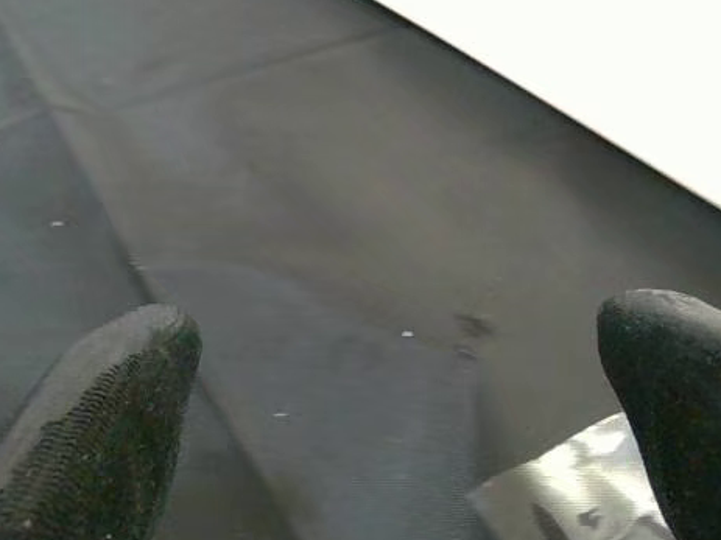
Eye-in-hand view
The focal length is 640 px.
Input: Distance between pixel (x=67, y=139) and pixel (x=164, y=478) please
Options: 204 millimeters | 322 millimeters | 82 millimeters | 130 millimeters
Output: 204 millimeters
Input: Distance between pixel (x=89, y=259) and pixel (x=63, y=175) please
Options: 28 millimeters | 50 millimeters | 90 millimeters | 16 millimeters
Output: 50 millimeters
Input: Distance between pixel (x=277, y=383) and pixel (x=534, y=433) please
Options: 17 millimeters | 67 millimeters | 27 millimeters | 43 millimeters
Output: 67 millimeters
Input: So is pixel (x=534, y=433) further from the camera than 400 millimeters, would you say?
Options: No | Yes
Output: No
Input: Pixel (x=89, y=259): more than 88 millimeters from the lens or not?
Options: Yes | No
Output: Yes
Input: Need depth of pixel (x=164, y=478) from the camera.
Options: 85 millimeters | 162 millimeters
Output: 85 millimeters
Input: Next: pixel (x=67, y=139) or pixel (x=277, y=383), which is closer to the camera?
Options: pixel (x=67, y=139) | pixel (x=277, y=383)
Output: pixel (x=277, y=383)
